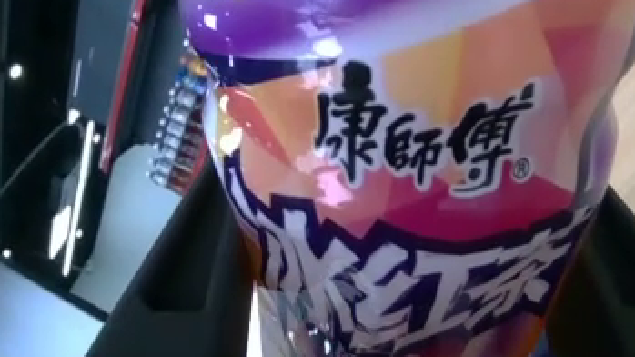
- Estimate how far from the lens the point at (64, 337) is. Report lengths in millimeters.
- 708 mm
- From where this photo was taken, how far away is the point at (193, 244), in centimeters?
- 9.6 cm
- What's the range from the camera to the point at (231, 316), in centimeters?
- 8.7 cm
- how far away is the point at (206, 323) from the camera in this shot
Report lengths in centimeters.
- 8.2 cm
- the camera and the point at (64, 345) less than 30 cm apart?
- no
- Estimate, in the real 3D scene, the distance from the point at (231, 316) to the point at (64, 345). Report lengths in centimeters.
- 70.5 cm
